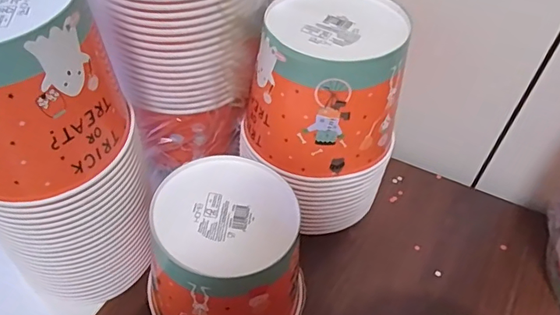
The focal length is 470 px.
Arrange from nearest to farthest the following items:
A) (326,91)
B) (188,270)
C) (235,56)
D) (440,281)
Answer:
1. (188,270)
2. (326,91)
3. (235,56)
4. (440,281)

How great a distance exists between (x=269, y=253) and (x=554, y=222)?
0.360 meters

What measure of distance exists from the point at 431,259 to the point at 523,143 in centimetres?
16.7

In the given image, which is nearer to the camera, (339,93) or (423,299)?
(339,93)

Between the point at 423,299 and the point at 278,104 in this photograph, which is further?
the point at 423,299

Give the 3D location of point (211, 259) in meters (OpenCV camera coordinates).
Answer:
(-0.057, 0.084, 0.377)

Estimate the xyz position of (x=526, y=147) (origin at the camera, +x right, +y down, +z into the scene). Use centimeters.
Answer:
(26.8, -1.0, 58.7)

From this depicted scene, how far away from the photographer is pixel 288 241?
386 mm

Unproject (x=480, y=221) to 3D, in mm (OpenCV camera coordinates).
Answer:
(223, 75, 591)

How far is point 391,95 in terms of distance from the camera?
460 millimetres

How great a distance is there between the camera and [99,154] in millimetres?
354

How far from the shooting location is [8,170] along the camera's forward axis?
311 millimetres

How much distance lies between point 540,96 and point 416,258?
0.678ft

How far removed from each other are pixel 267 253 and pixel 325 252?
168 millimetres

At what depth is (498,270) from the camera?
0.547 m

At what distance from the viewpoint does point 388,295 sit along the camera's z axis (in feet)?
1.681

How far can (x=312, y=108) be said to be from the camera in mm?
438

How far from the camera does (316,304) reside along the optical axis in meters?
0.492

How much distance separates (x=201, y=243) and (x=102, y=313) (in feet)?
0.541

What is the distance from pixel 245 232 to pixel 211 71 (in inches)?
6.75

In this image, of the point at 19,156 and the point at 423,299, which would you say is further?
the point at 423,299

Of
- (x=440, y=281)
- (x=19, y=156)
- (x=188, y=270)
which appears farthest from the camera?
(x=440, y=281)

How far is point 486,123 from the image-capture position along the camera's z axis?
0.630 meters
